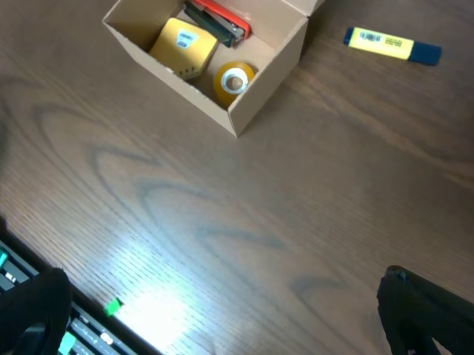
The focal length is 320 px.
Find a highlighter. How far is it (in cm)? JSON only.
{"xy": [371, 40], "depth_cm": 40.9}
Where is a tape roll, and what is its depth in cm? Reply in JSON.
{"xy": [235, 74], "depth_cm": 42.3}
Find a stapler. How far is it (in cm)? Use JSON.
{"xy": [228, 28], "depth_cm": 42.7}
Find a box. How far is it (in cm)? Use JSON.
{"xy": [136, 19], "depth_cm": 40.5}
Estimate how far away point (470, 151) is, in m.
0.386
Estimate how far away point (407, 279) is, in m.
0.084
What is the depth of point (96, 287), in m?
0.426
